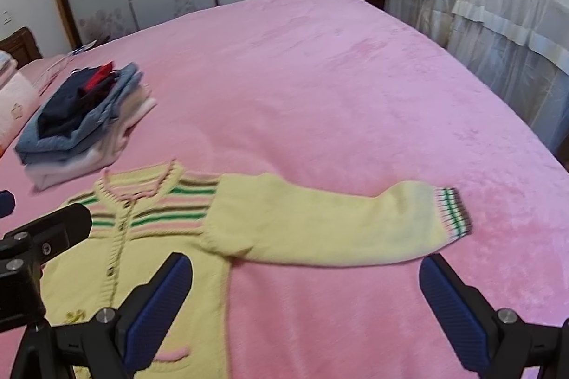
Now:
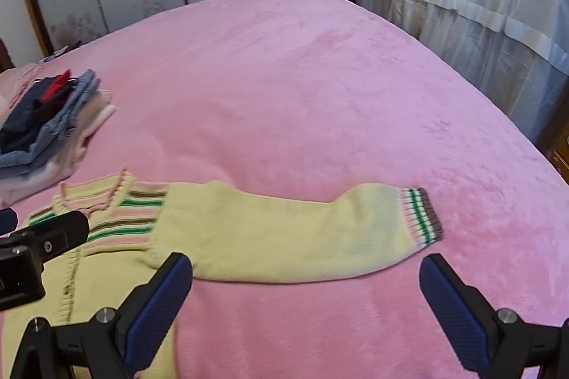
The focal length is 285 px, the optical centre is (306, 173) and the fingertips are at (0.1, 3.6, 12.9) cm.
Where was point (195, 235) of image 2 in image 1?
[249, 221]
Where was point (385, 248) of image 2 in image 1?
[423, 239]
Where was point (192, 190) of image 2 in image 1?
[245, 181]
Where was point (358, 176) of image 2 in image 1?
[398, 174]
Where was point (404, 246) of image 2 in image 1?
[439, 237]
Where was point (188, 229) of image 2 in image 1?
[241, 216]
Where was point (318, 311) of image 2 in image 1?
[364, 292]
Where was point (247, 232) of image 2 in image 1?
[298, 220]
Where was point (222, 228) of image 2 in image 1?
[275, 215]
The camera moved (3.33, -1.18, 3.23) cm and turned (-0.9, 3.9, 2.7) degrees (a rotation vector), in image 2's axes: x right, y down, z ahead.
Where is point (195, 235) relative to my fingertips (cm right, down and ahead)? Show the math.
Same point in image 1: (249, 221)
Lens distortion: too large to triangulate
Depth ≈ 27.6 cm
Right of the camera ≈ -11.6 cm
Down from the camera ≈ 6.5 cm
From the fingertips = (right, down, depth) - fingertips = (-11.6, 6.5, 27.6) - (0.1, 3.6, 12.9) = (-11.7, 2.9, 14.7) cm
Would the fingertips close on that exact spot? no
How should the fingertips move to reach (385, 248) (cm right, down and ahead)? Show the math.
Same point in image 1: (423, 239)
Lens distortion: small
Without the rotation = (423, 239) rotated by (0.9, -3.9, -2.7) degrees = (403, 228)
Shift in y = 228 - 248 = -20 px
Pixels from centre = 228 - 173 = 55 px
Depth = (focal length * move down - pixels from centre * move ahead) / shift = (285 * (-1.18) - 55 * 3.23) / (-20) = (-336.3 - 177.65) / (-20) = -513.95 / (-20) = 25.7 cm
Right of the camera ≈ 7.6 cm
Down from the camera ≈ 7.2 cm
From the fingertips = (right, down, depth) - fingertips = (7.6, 7.2, 25.7) - (0.1, 3.6, 12.9) = (7.5, 3.6, 12.8) cm
Would the fingertips close on that exact spot? no
